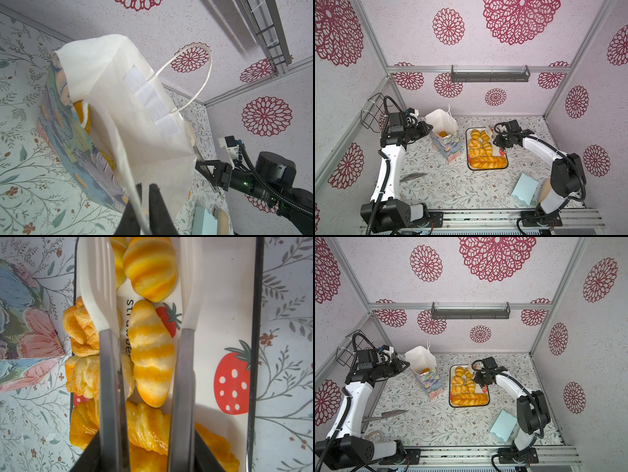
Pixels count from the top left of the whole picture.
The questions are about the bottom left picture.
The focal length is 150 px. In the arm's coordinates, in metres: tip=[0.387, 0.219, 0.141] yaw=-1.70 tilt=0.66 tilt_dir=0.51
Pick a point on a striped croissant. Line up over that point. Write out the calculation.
Striped croissant: pixel (151, 352)
Going straight down, the gripper lands at: (146, 428)
Offset right in the picture: about -0.030 m, after correcting for the viewing angle (in raw pixels, the point is right of the landing spot)
Offset up in the picture: about 0.043 m
Picture right, in the arm's axes = (cos(yaw), sin(yaw)) = (cos(-1.70), sin(-1.70)) = (-0.129, -0.992)
Picture up, in the arm's axes = (-sin(yaw), cos(yaw)) = (0.992, -0.129)
Move = offset right * picture right + offset up * picture up = -0.030 * (-0.129, -0.992) + 0.043 * (0.992, -0.129) = (0.047, 0.024) m
New position = tip + move = (0.387, 0.219) + (0.047, 0.024) = (0.434, 0.243) m
Distance to move = sqrt(0.047^2 + 0.024^2) = 0.053 m
Already lined up (within 0.02 m)? 0.053 >= 0.02, so no
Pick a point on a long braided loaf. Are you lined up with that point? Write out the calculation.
Long braided loaf: pixel (143, 433)
Going straight down, the gripper lands at: (146, 428)
Offset right in the picture: about -0.043 m
Offset up in the picture: about -0.050 m
Picture right, in the arm's axes = (cos(yaw), sin(yaw)) = (cos(-1.70), sin(-1.70)) = (-0.129, -0.992)
Picture up, in the arm's axes = (-sin(yaw), cos(yaw)) = (0.992, -0.129)
Move = offset right * picture right + offset up * picture up = -0.043 * (-0.129, -0.992) + (-0.050) * (0.992, -0.129) = (-0.044, 0.049) m
New position = tip + move = (0.387, 0.219) + (-0.044, 0.049) = (0.343, 0.268) m
Distance to move = sqrt((-0.044)^2 + 0.049^2) = 0.066 m
Lined up (within 0.02 m)? 0.066 >= 0.02, so no
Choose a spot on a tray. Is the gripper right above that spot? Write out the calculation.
Tray: pixel (231, 302)
Going straight down, the gripper lands at: (146, 428)
Offset right in the picture: about 0.058 m
Offset up in the picture: about 0.097 m
Picture right, in the arm's axes = (cos(yaw), sin(yaw)) = (cos(-1.70), sin(-1.70)) = (-0.129, -0.992)
Picture up, in the arm's axes = (-sin(yaw), cos(yaw)) = (0.992, -0.129)
Move = offset right * picture right + offset up * picture up = 0.058 * (-0.129, -0.992) + 0.097 * (0.992, -0.129) = (0.089, -0.070) m
New position = tip + move = (0.387, 0.219) + (0.089, -0.070) = (0.476, 0.149) m
Distance to move = sqrt(0.089^2 + (-0.070)^2) = 0.113 m
Lined up (within 0.02 m)? 0.113 >= 0.02, so no
